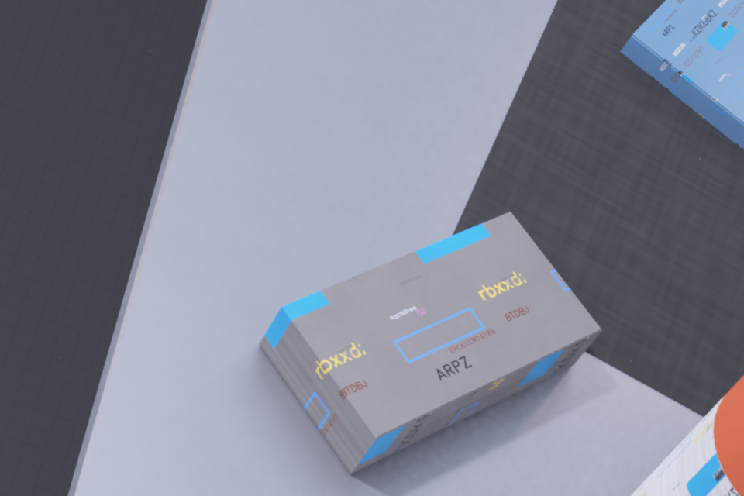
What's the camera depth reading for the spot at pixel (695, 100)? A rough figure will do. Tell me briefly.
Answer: Estimated at 1.4 m.
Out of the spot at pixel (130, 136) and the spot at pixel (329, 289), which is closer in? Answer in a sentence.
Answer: The spot at pixel (329, 289) is closer to the camera.
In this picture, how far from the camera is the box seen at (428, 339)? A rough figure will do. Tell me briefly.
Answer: 1.1 m or so.
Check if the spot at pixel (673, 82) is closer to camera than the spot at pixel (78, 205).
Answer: Yes
